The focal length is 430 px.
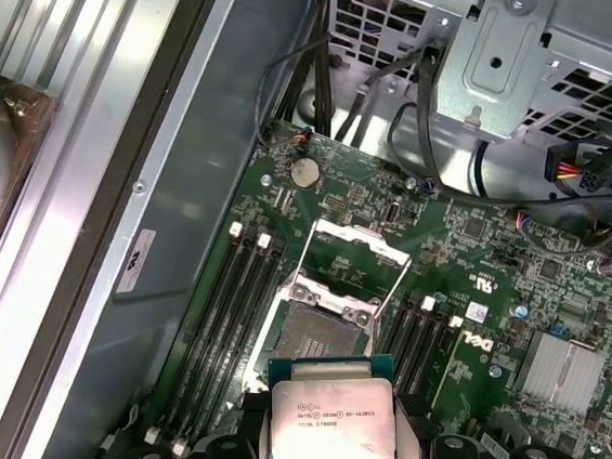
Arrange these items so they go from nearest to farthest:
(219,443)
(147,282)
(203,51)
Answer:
(219,443) → (203,51) → (147,282)

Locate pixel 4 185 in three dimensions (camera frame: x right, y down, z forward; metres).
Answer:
(-0.227, -0.033, 0.321)

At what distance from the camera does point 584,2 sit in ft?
0.73

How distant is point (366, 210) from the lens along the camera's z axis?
0.984ft

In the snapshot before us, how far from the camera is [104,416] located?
0.773 feet

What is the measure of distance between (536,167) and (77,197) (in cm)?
34.5

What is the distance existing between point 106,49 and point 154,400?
0.27 meters

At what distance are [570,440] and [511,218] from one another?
0.15 metres

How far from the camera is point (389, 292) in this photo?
11.48 inches

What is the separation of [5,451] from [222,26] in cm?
16.9

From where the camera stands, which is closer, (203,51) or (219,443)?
(219,443)

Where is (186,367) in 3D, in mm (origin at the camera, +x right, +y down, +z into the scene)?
(-83, 96, 293)

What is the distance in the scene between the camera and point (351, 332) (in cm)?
28.8

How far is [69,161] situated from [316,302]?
220mm

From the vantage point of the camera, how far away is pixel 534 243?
292mm

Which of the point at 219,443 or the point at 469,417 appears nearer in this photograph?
the point at 219,443

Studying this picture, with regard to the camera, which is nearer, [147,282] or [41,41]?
[147,282]

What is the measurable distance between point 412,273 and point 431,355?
0.187 feet

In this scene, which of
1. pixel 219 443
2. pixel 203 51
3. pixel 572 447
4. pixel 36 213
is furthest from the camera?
pixel 36 213

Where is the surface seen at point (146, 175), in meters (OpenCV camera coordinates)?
(-0.057, -0.019, 0.153)

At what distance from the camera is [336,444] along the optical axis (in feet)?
0.46

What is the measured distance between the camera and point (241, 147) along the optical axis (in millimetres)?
276

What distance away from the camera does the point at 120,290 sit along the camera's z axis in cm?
18.7
